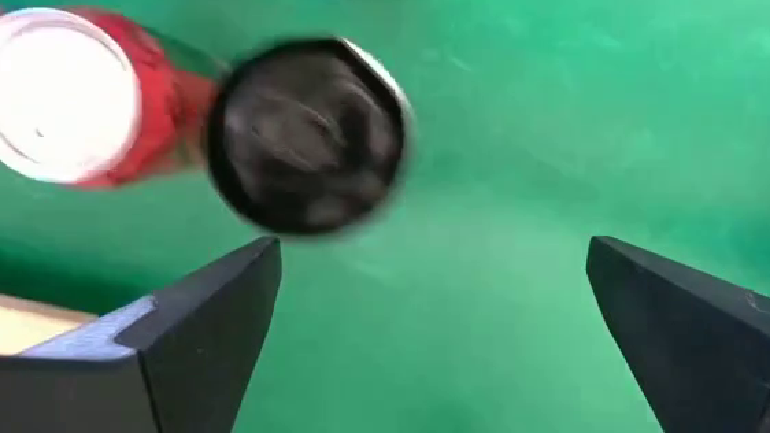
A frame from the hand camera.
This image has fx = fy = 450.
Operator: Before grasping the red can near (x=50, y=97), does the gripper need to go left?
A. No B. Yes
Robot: B
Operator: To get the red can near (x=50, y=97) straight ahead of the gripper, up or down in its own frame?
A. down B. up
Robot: B
